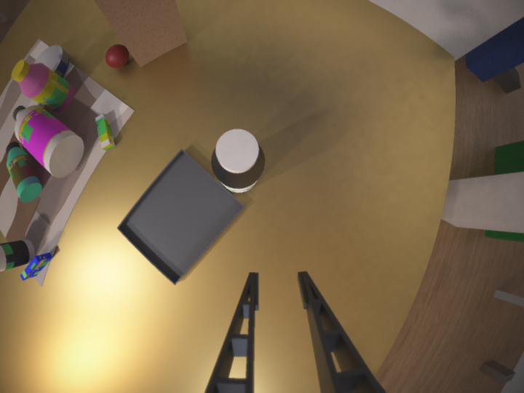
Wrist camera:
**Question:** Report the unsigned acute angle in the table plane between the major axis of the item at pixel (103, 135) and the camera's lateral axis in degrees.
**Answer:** 67 deg

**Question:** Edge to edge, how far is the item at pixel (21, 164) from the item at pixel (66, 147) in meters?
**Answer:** 0.015m

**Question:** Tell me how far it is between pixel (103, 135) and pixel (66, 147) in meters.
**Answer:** 0.059m

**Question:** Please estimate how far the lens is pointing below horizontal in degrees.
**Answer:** 85 deg

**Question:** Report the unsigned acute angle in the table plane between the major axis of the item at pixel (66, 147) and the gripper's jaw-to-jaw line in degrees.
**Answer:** 31 deg

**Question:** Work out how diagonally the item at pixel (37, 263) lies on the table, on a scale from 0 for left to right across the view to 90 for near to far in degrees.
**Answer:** 36 deg

